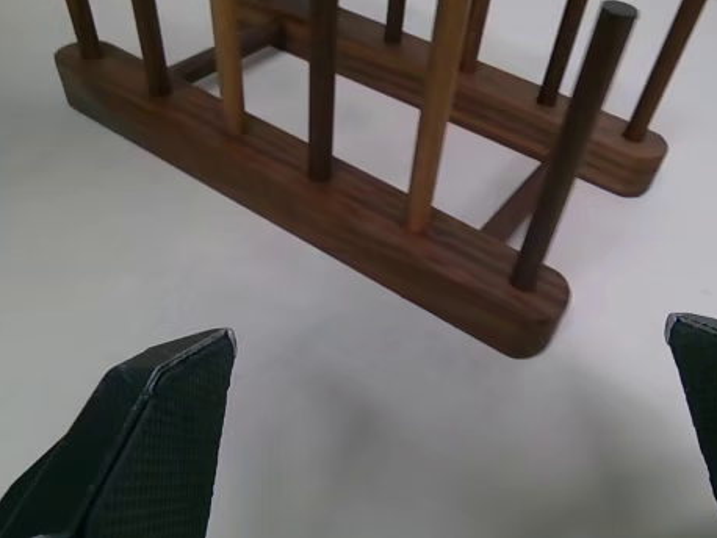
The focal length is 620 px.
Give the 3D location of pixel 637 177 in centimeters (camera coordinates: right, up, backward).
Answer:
(10.4, 3.4, -22.7)

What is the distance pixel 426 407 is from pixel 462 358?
2.0cm

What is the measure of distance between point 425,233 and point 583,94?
64 millimetres

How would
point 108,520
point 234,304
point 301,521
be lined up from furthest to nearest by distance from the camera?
point 234,304, point 301,521, point 108,520

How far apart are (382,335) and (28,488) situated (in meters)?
0.120

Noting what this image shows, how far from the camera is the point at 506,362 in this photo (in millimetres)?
169

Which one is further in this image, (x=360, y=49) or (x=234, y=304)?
(x=360, y=49)

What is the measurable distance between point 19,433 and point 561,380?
0.137m

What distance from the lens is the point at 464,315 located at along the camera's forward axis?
174 millimetres

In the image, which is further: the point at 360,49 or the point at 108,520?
the point at 360,49

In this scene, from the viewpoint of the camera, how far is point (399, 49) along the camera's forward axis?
275 mm

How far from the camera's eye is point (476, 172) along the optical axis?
9.46 inches

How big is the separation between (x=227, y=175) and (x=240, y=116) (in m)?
0.020

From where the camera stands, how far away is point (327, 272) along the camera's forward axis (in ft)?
0.630

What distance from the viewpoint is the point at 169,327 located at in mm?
173

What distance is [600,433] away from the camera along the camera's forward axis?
0.498ft

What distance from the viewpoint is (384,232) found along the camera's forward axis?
7.17 inches

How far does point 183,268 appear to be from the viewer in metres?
0.191

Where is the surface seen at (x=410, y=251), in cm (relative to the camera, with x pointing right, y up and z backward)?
(1.5, 0.5, -17.7)

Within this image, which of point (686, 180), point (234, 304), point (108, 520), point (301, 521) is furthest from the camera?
point (686, 180)

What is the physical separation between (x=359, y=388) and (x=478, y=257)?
0.052 meters

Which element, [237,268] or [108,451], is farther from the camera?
[237,268]

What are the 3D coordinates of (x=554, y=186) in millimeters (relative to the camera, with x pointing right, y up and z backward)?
(47, 20, -147)
